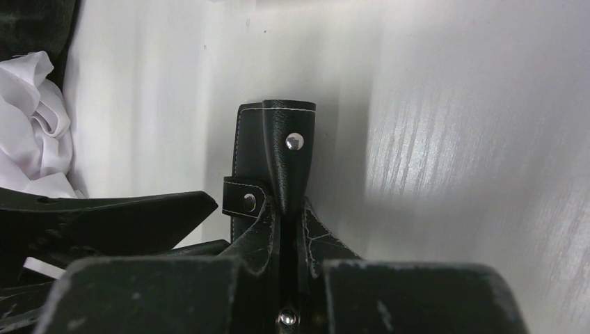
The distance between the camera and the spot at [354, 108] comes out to 13.5 centimetres.
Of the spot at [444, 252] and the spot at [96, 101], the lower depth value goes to the spot at [444, 252].
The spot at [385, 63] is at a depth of 12.5 centimetres.
